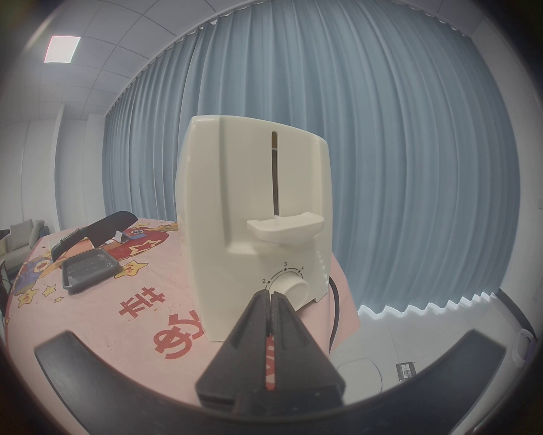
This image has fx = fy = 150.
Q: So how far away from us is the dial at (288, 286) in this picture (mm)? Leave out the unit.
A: 97
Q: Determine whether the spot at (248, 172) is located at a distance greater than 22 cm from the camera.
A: no
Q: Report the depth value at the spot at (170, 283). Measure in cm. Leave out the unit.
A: 16.1
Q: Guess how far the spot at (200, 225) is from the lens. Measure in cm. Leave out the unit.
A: 7.6
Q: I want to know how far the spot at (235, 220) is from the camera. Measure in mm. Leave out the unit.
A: 86
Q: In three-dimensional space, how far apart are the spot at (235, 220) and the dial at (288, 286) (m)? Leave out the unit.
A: 0.058
